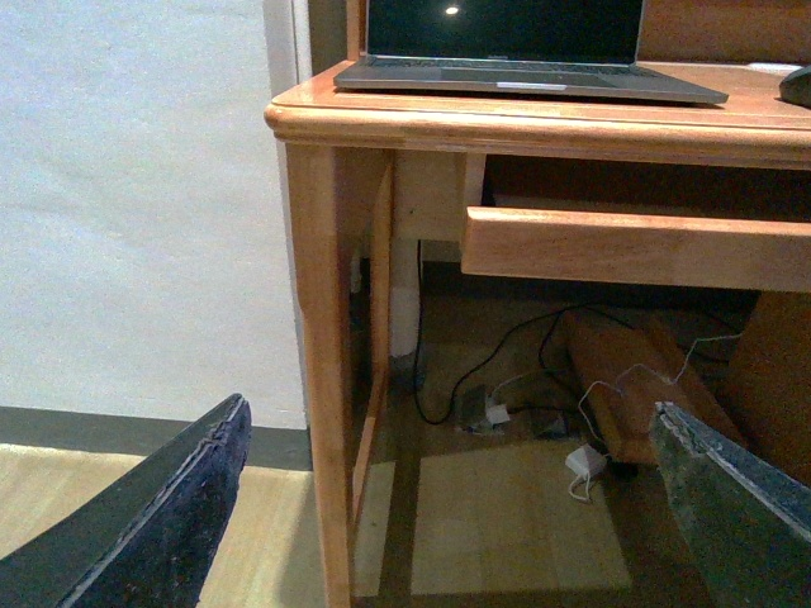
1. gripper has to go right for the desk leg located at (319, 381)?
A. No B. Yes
A
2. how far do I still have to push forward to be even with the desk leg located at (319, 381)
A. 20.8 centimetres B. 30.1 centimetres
B
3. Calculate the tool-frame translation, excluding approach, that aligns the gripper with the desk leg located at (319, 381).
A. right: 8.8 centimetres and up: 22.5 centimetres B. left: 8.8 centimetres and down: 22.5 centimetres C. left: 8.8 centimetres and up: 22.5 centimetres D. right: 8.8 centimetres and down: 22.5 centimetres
B
